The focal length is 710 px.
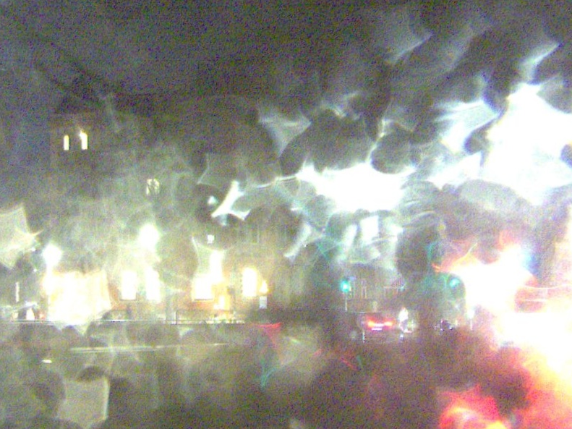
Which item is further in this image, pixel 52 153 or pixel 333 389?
pixel 52 153

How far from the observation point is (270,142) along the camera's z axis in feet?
34.6

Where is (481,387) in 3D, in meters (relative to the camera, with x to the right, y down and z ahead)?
(2.29, 2.00, 9.03)

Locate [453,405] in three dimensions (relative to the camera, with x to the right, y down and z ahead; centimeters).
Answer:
(185, 208, 843)

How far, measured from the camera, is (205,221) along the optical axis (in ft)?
181

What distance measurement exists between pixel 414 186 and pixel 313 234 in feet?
21.2

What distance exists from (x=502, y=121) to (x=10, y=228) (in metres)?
34.9

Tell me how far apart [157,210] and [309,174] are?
46221 mm

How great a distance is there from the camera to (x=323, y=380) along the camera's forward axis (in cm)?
925

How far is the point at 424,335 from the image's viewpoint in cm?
1647

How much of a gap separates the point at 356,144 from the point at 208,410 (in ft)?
39.6

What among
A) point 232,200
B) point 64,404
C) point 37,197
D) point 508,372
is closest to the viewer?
point 64,404

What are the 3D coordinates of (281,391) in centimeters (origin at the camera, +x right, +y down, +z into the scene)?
(-5, 193, 812)

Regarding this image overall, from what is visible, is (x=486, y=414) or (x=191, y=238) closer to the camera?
(x=486, y=414)

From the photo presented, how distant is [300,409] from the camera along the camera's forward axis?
7.63 m

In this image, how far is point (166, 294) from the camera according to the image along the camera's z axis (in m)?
51.4

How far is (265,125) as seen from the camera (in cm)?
1051

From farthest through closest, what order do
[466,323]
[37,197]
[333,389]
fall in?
[37,197] > [466,323] > [333,389]

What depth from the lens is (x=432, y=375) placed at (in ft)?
32.9

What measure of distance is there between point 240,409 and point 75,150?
175 feet

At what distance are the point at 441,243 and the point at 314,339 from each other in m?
14.2

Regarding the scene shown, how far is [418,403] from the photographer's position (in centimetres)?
796

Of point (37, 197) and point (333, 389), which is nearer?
point (333, 389)
